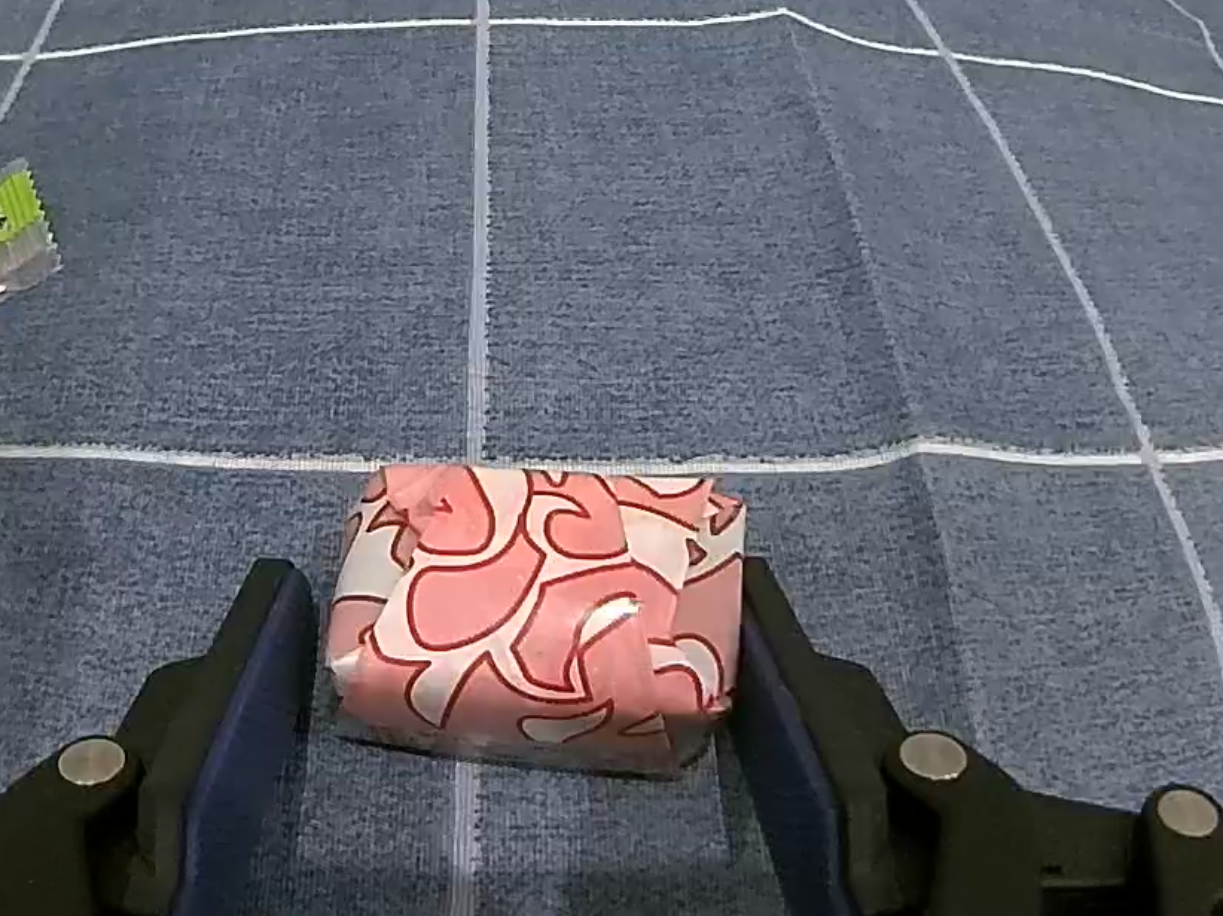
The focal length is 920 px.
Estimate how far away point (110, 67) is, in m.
0.214
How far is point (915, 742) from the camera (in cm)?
7.7
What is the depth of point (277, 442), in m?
0.144
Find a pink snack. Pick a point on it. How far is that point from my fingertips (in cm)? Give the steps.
Where the fingertips would meet: at (512, 603), depth ≈ 12.9 cm
Pink snack: at (514, 611), depth ≈ 10.3 cm
Ahead = object depth − fingertip depth = 10.3 − 12.9 = -2.6 cm
Right of the fingertips ≈ 0.0 cm
Down from the fingertips ≈ -0.6 cm
Total distance = √(ahead² + right² + down²) = √((-2.6)² + 0.0² + (-0.6)²) = 2.7 cm
